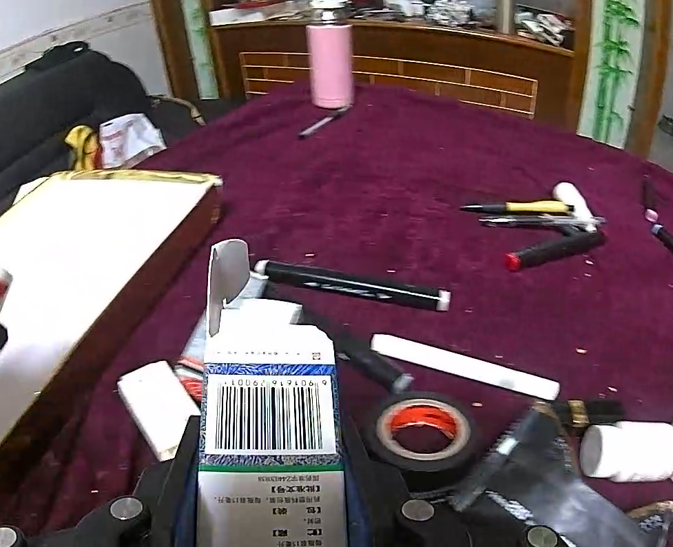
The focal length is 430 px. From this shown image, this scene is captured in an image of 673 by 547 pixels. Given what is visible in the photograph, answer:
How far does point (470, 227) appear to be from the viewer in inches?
15.35

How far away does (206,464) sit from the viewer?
0.087 metres

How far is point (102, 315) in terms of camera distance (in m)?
0.245

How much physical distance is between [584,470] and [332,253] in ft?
0.834

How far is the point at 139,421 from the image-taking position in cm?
20.7

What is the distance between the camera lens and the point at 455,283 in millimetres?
329

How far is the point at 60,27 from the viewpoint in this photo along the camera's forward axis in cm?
114.9

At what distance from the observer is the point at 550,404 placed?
227mm

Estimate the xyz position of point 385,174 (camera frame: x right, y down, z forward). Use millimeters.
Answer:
(57, -112, 471)

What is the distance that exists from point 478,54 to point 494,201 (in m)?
0.862

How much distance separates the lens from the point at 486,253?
35.9 cm

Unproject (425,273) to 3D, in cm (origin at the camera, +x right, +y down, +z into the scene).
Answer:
(7.2, -0.1, 33.7)

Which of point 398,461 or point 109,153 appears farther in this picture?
point 109,153

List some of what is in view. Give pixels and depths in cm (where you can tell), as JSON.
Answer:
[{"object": "wooden glass-fronted cabinet", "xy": [384, 49]}, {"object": "open medicine carton", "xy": [273, 463], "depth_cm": 8.9}, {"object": "large round table", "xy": [411, 160], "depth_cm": 50.2}, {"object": "white pill bottle", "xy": [632, 449]}, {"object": "pink flask", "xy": [330, 63], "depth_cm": 60.4}]

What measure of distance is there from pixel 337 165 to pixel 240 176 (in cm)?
11.3

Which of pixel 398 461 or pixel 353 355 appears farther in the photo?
pixel 353 355

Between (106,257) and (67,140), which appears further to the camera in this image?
(67,140)

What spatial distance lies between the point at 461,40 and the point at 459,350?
42.59 inches
